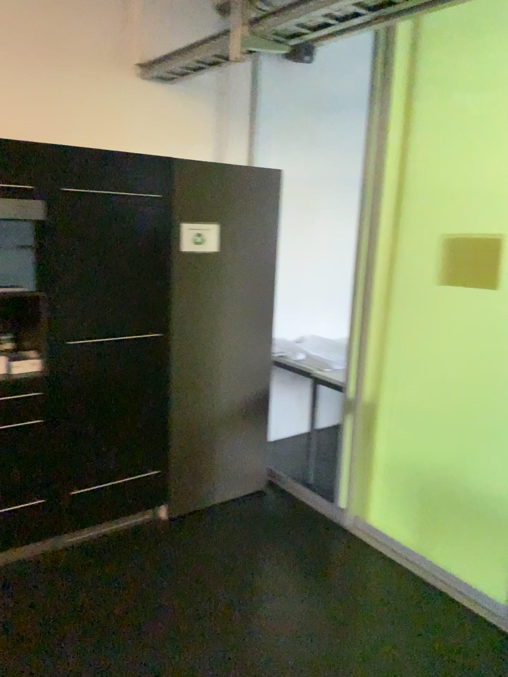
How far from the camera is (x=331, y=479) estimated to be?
12.1 ft

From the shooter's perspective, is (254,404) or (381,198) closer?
(381,198)

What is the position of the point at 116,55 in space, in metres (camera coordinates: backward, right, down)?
(-3.01, -0.73, -1.48)

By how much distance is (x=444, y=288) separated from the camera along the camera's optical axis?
8.00ft

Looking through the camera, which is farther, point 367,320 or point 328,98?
point 328,98

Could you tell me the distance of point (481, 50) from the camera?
2.22 m

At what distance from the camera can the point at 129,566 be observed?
2.60m

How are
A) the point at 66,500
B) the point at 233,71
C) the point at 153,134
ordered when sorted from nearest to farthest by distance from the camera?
1. the point at 66,500
2. the point at 153,134
3. the point at 233,71

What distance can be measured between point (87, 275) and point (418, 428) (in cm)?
168

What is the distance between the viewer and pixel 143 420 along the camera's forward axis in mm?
2855

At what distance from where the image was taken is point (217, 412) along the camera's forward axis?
313 centimetres

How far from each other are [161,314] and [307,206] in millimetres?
1719

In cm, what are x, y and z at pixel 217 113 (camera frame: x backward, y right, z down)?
(-346, -22, -134)

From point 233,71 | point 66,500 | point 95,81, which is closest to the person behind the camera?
point 66,500

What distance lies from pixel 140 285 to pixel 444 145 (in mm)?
1506

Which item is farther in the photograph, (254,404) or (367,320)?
(254,404)

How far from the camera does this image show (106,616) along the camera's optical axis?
2.27 meters

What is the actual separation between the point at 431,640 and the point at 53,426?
184cm

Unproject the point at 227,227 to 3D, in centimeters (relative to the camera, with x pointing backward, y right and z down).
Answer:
(-294, -13, -54)

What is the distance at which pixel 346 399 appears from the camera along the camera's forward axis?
9.62 feet

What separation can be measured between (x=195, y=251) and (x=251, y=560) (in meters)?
1.54

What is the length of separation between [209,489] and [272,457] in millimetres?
1000

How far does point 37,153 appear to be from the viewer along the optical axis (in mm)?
2311
